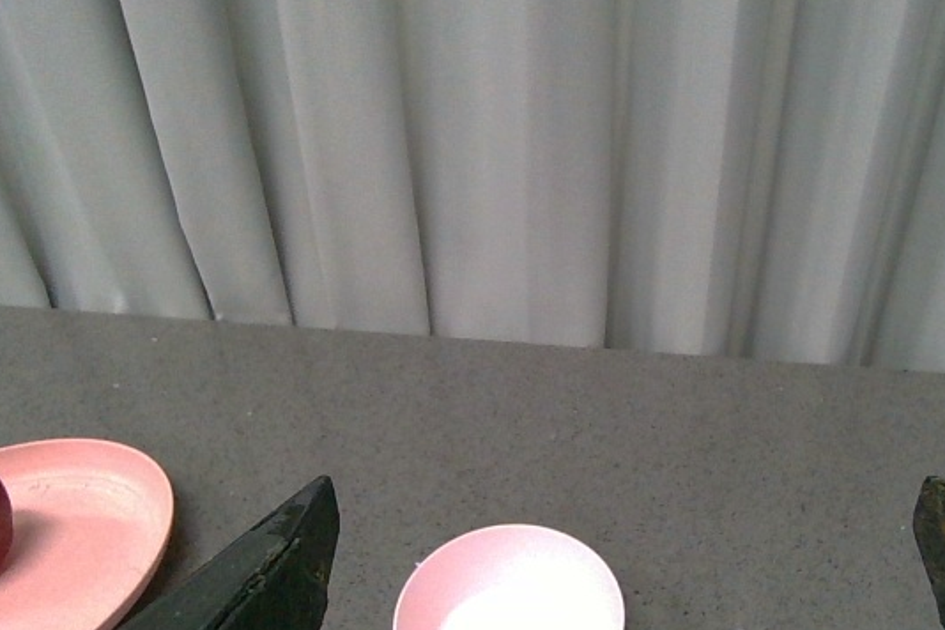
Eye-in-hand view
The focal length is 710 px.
[request] displacement to the bowl located at 508,620, fingertip origin, gripper axes
[reply] left: 0.036 meters / down: 0.289 meters / forward: 0.204 meters
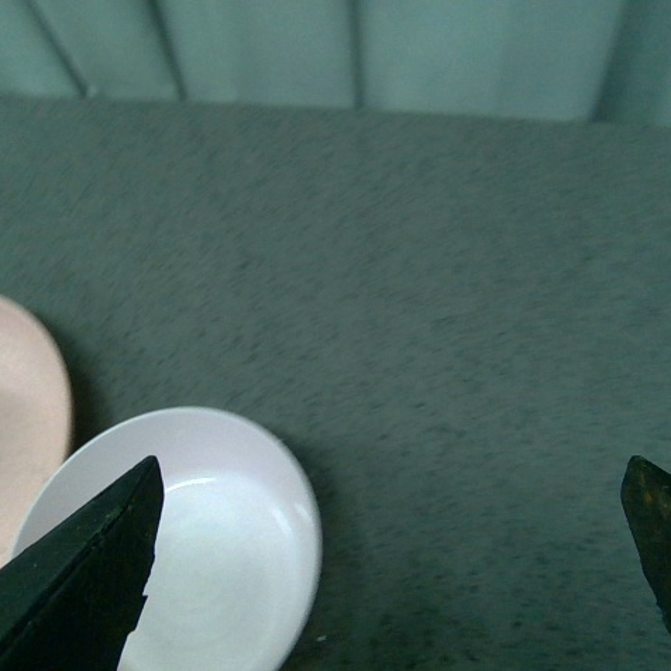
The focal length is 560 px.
[request] displacement to the plate located at 230,591, fingertip origin, gripper axes
[reply] left: 0.053 meters / down: 0.140 meters / forward: 0.077 meters
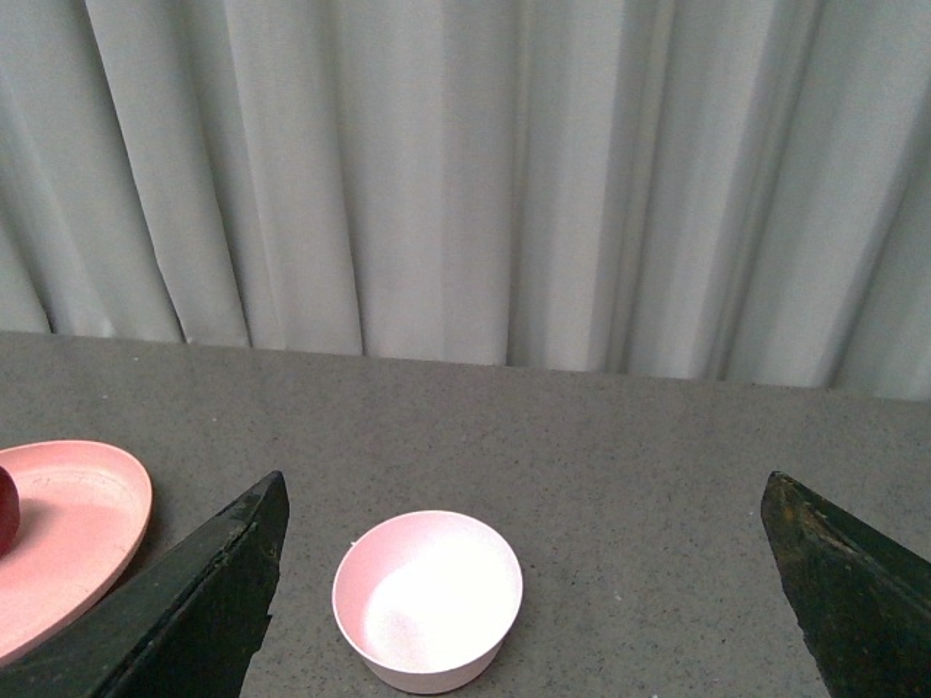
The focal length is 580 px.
[request] displacement to the bowl located at 428,588, fingertip origin, gripper axes
[reply] left: 0.036 meters / down: 0.289 meters / forward: 0.205 meters
